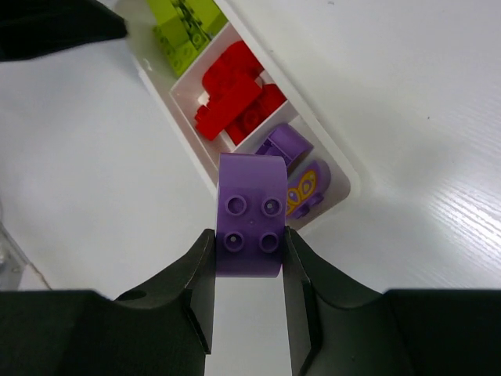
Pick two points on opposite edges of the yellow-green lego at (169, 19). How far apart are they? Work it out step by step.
Real size ≈ 2.8 cm
Edges: (158, 25), (183, 14)
Apparent size = √((183 − 158)² + (25 − 14)²) = 27 px
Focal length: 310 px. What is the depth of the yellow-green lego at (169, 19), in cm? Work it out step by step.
Depth = focal length × real size ÷ apparent size = 310 × 2.8 ÷ 27 = 32.1 cm
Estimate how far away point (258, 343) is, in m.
0.297
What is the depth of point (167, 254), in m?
0.346
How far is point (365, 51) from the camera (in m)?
0.244
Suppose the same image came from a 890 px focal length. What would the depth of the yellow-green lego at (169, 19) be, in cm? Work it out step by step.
Depth = focal length × real size ÷ apparent size = 890 × 2.8 ÷ 27 = 92.3 cm
